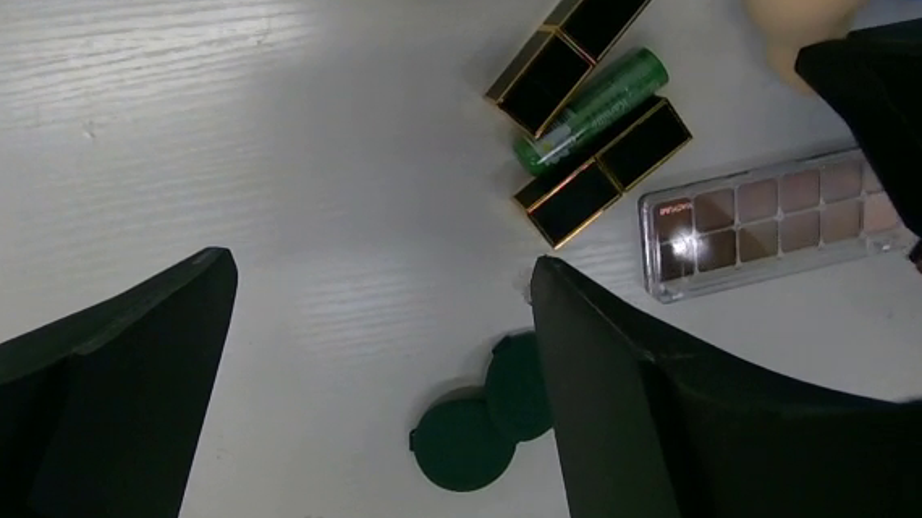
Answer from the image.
how far left or right do the fingers have to go to be in line with the green tube at [636, 75]
Give it in centimeters. No need to be exact.
right 10 cm
What's the distance to the green tube at [636, 75] from the camera position (centimeters)? No need to be exact.
26 cm
